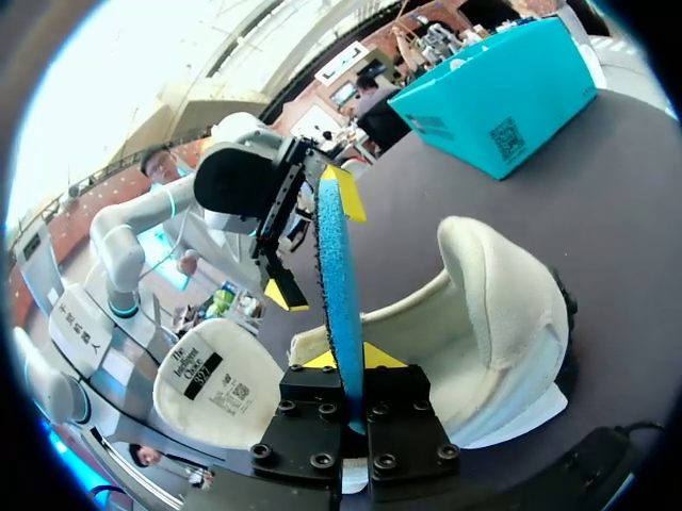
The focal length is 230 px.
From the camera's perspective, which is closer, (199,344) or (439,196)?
(199,344)

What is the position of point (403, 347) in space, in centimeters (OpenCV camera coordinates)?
(3.0, 5.4, 13.2)

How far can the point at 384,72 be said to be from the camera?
467.6 centimetres

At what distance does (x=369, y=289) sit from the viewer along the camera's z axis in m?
0.306

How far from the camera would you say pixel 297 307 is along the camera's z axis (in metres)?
0.176

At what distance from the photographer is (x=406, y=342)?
12.9 cm

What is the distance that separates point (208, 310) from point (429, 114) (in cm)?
224.3

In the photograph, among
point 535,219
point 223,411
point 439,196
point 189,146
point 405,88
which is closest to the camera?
point 223,411

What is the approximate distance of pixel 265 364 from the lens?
0.117m

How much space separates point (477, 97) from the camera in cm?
16.3

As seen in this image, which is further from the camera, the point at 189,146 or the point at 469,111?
the point at 189,146

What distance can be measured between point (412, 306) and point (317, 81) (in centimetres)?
748.9

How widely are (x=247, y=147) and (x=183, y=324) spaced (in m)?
2.515

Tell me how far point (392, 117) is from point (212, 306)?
2.211 meters

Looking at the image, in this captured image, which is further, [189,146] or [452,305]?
[189,146]

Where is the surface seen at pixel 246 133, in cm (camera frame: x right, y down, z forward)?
(-13.3, -15.7, 21.8)

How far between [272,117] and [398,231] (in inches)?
301.91

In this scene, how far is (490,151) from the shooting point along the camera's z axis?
202 millimetres

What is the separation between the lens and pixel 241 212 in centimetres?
20.3

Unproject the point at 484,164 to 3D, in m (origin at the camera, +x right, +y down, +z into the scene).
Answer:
(0.165, -0.125, 0.234)

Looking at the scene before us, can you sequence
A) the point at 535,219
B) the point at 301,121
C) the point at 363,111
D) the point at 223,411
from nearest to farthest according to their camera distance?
1. the point at 223,411
2. the point at 535,219
3. the point at 363,111
4. the point at 301,121

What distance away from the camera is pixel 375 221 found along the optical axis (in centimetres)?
42.5

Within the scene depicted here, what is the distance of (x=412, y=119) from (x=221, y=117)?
7.010 metres
